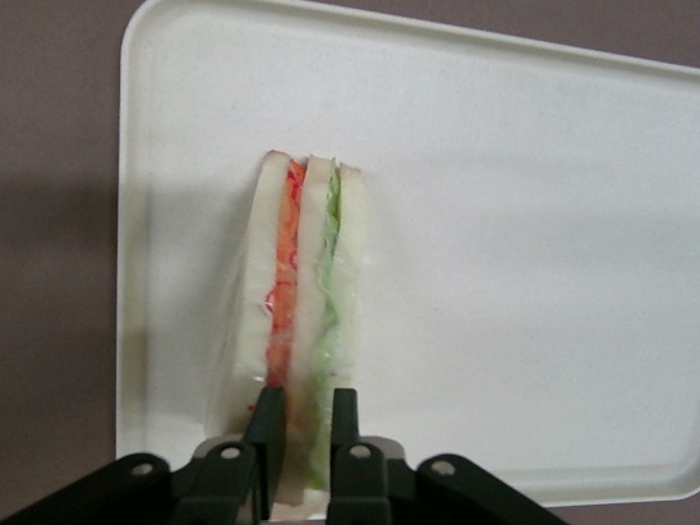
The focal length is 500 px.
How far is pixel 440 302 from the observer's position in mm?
276

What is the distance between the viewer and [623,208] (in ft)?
0.940

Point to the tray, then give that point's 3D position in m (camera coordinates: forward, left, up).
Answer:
(549,224), at (0.279, -0.113, 0.022)

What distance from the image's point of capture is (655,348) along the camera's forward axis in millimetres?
313

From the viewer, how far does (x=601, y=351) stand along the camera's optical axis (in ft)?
1.001

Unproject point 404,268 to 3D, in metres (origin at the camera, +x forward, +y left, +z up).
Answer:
(0.268, -0.029, -0.003)

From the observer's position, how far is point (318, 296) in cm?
17.2

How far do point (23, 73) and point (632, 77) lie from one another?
30.4cm

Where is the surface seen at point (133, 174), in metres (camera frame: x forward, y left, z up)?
(0.228, 0.101, 0.041)

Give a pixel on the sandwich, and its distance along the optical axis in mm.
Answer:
(307,275), 175 mm

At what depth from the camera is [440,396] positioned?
29.0 cm

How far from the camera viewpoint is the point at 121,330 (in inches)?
9.45

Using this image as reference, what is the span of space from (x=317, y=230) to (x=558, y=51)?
0.170 meters

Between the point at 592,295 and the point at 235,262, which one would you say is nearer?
the point at 235,262

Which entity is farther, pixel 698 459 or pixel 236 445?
pixel 698 459

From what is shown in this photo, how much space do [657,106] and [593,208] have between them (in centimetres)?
6.6

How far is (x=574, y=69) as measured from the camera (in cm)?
26.1

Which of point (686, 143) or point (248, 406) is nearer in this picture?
point (248, 406)

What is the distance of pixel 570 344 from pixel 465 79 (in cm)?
16.8
